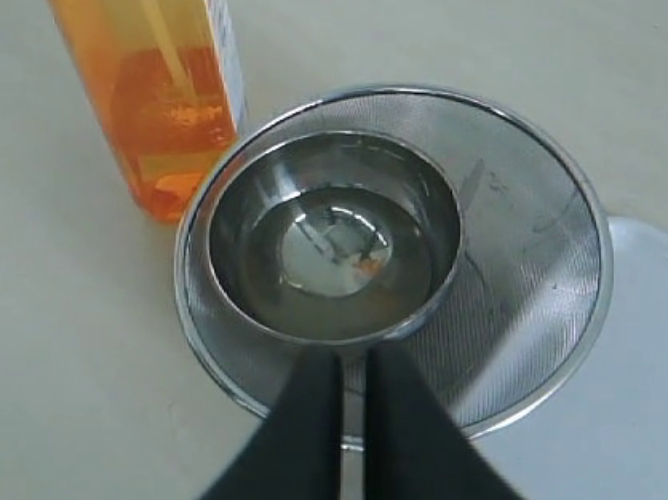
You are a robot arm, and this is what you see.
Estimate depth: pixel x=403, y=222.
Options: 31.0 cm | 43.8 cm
43.8 cm
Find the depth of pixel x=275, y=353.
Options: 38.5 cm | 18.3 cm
38.5 cm
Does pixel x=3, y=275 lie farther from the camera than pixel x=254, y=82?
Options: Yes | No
No
